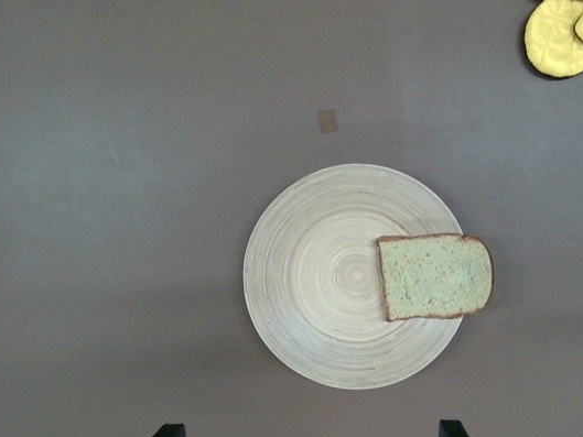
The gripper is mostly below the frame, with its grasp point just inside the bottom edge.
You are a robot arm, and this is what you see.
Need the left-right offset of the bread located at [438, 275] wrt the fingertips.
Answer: 133 mm to the right or so.
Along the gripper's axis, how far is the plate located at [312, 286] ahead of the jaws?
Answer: Around 431 mm to go.
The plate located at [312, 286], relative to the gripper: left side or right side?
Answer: I'm going with left.
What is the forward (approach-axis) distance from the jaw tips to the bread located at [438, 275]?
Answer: 386 mm from the fingertips.
